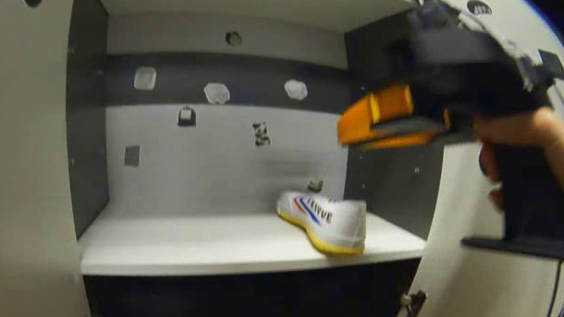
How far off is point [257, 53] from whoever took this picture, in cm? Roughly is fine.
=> 55 centimeters
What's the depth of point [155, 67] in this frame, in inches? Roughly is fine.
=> 19 inches
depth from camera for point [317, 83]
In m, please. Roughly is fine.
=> 0.60 meters
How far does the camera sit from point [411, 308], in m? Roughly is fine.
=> 0.36 meters
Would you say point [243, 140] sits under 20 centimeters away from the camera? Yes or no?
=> no
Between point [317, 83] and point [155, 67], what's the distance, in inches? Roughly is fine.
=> 12 inches
